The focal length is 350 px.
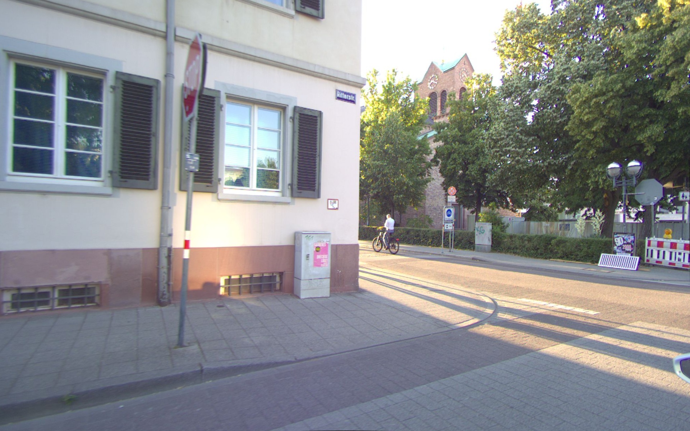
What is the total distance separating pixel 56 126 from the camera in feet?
16.1

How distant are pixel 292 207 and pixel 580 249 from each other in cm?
1312

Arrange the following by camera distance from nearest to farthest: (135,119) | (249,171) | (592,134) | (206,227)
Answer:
(135,119) < (206,227) < (249,171) < (592,134)

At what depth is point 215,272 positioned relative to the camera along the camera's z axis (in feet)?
19.2

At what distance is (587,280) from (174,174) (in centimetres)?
955

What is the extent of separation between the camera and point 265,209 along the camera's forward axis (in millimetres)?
6320

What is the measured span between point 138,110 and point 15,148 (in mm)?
1761

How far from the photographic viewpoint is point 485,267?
36.7 ft

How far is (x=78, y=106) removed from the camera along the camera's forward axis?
553 centimetres

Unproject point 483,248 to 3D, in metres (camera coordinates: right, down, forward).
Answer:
(6.83, 1.45, 17.81)

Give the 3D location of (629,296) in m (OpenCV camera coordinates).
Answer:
(5.56, 1.49, 6.98)

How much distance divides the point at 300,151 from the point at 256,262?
2.10 metres

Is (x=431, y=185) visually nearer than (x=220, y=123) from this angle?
No

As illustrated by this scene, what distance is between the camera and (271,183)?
697 cm

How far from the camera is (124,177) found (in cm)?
514

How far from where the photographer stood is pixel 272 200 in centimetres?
638

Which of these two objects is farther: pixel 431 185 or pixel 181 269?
pixel 431 185

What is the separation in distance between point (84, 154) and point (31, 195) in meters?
0.96

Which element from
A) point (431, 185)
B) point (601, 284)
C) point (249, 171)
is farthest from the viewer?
point (431, 185)

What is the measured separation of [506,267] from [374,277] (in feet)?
15.6

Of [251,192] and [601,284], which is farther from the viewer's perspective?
[601,284]

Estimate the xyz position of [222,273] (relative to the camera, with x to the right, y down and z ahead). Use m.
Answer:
(-2.16, 0.92, 6.12)

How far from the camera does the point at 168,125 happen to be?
5513 millimetres
